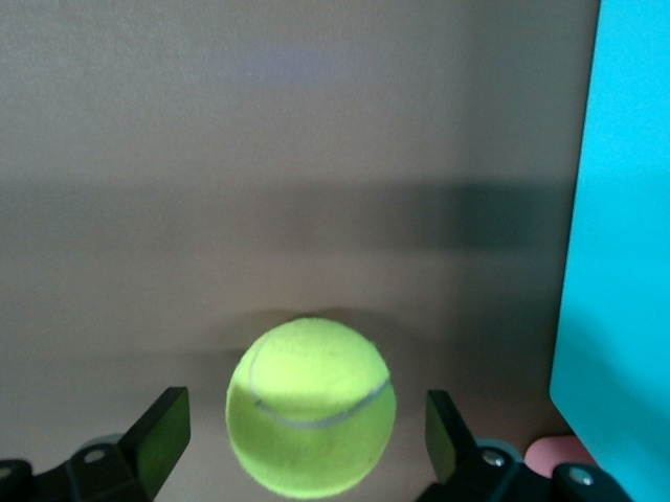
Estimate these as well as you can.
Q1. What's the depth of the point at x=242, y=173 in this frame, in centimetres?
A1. 16.2cm.

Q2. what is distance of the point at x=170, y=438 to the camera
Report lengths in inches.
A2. I'd estimate 5.2in.

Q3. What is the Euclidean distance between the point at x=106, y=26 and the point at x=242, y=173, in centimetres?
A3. Around 6.9cm.

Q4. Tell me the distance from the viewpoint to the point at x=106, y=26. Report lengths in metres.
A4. That's 0.143m.

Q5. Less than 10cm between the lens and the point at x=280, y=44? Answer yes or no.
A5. no

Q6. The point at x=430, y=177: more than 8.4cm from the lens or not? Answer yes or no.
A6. yes

